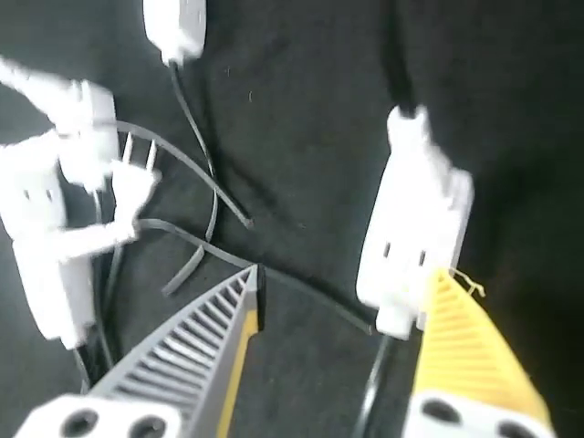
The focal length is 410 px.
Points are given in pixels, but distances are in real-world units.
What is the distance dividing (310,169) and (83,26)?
0.186 meters

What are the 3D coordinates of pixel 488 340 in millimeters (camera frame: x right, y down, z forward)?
(44, 27, 89)

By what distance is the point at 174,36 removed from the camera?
8.09 inches

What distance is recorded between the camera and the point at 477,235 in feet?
0.492

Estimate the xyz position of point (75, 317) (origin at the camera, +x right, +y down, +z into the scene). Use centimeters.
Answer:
(-10.5, 5.3, 21.3)

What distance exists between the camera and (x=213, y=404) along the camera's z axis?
0.275 feet

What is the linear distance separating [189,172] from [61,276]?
8.3 centimetres

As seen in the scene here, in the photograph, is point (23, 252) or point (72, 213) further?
point (72, 213)

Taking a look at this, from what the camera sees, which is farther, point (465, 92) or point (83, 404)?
point (465, 92)

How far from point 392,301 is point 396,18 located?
0.382 feet

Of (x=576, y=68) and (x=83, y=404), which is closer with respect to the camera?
(x=83, y=404)

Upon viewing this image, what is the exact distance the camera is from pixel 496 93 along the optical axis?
155 mm

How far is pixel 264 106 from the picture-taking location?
196 mm

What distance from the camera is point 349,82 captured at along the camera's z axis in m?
0.180

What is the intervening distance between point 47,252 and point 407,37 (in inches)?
7.64

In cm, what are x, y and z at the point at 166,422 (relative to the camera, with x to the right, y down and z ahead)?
(-2.0, 3.6, 7.1)

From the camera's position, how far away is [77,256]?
0.709 ft

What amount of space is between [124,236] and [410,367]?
147 mm

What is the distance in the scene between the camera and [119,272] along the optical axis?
0.716ft

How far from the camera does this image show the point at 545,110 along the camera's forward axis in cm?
14.7

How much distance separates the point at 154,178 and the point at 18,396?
15.1 centimetres

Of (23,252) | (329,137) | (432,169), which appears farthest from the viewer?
(23,252)

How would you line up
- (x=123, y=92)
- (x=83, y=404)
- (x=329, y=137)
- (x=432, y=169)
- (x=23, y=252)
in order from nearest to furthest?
(x=83, y=404), (x=432, y=169), (x=329, y=137), (x=23, y=252), (x=123, y=92)
